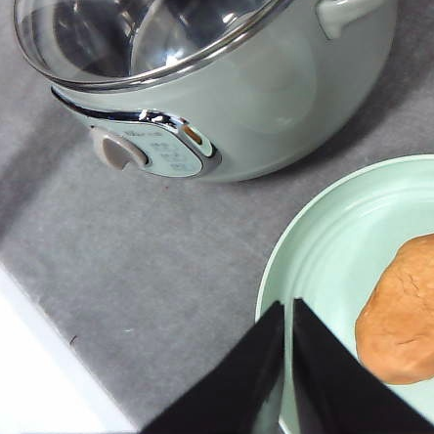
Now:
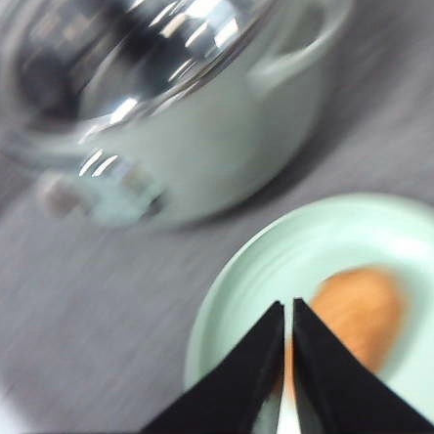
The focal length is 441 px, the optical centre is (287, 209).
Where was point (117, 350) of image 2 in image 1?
[176, 306]
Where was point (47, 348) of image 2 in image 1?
[106, 301]
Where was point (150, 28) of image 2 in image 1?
out of view
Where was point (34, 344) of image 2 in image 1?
[94, 296]
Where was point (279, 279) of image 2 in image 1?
[345, 243]
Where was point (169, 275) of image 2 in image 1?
[227, 231]
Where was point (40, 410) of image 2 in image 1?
[101, 361]
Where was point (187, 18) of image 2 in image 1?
out of view
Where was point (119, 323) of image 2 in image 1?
[177, 278]
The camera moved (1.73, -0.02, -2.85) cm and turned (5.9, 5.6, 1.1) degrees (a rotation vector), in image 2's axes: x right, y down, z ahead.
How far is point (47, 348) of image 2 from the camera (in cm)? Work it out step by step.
Match in image 1: (106, 301)
Lens distortion: small
Corrected for the turn = (106, 301) rotated by (-5.9, -5.6, -1.1) degrees = (50, 360)
Disparity in y = 360 − 348 = 12 px
Pixels from centre = 360 − 209 = 151 px
Depth = (focal length × move down − pixels from centre × move ahead) ÷ disparity = (441 × (-0.02) − 151 × (-2.85)) ÷ 12 = (-8.82 − (-430.35)) ÷ 12 = 421.53 ÷ 12 = 35.1 cm
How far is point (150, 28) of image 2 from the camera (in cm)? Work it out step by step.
Match in image 1: out of view, so can't triangulate
Depth ≈ 42.0 cm
